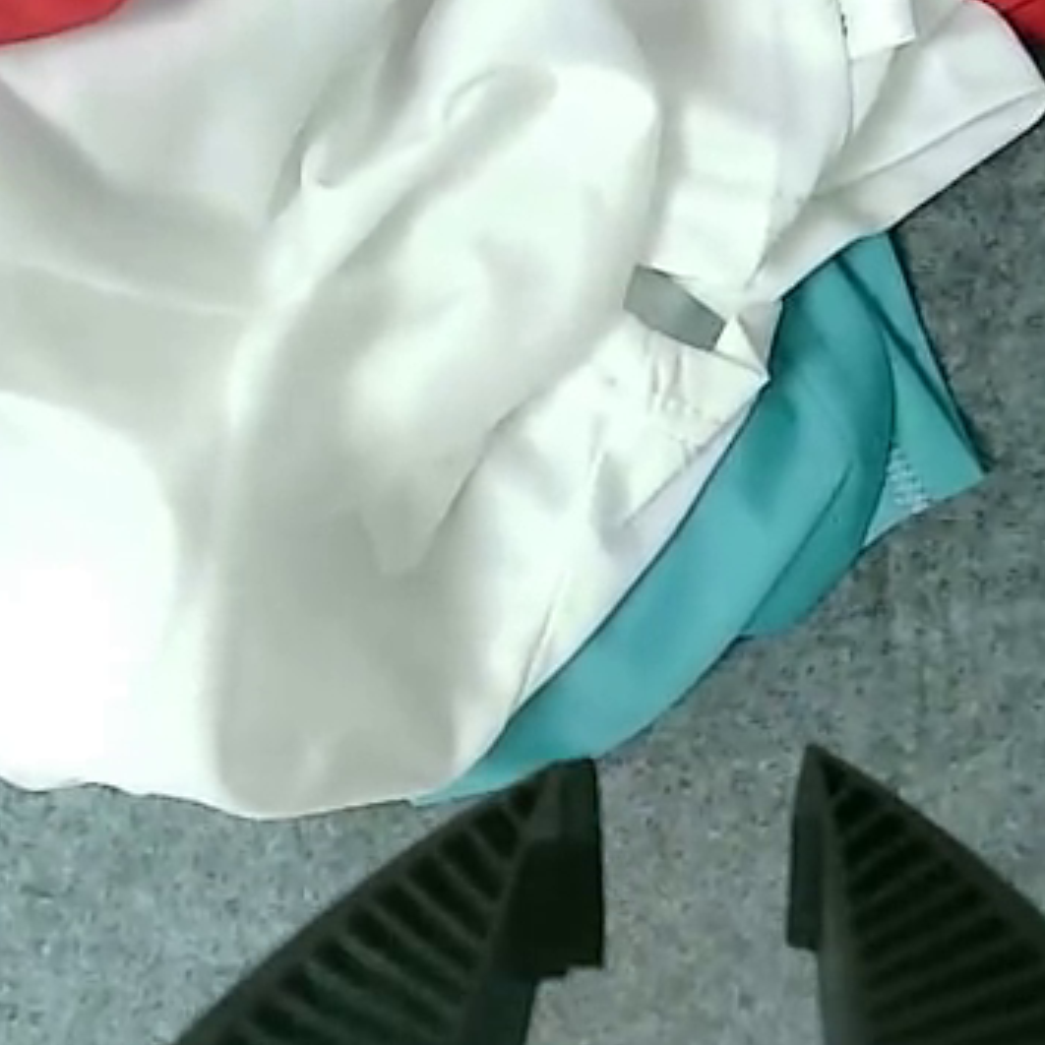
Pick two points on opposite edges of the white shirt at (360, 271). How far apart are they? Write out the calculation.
True size ≈ 12.5 cm
Opposite edges: (80, 29), (665, 535)
Apparent size = √((665 − 80)² + (535 − 29)²) = 773 px
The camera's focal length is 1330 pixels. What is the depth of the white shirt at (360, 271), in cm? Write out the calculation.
Depth = focal length × true size ÷ apparent size = 1330 × 12.5 ÷ 773 = 21.5 cm
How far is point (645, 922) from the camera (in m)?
0.288
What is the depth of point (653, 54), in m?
0.230
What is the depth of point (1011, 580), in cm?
26.9
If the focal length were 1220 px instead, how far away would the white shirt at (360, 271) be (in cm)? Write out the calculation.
Depth = focal length × true size ÷ apparent size = 1220 × 12.5 ÷ 773 = 19.7 cm
